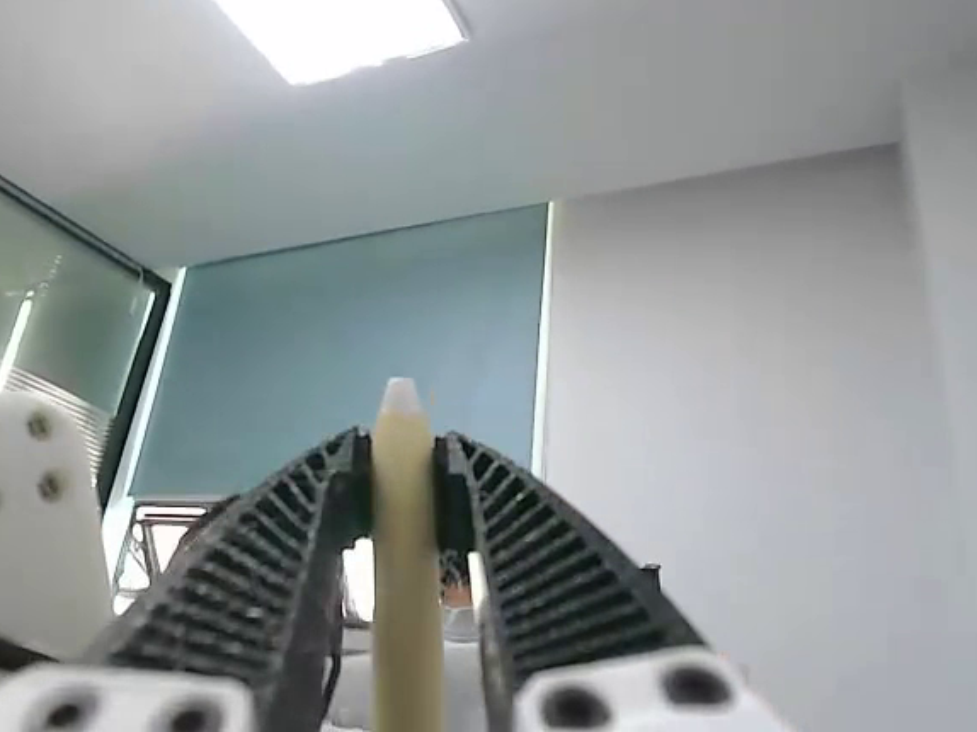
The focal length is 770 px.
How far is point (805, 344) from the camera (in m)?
2.36
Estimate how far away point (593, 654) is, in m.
0.08
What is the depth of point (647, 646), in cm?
8.4
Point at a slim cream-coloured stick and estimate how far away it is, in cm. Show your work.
Pixel: (407, 642)
Opposite edges: (373, 554), (436, 554)
Size in the image = 436 - 373 = 63 px
True size ~ 1.1 cm
Depth = focal length * true size / size in the image = 770 * 1.1 / 63 = 13.4 cm
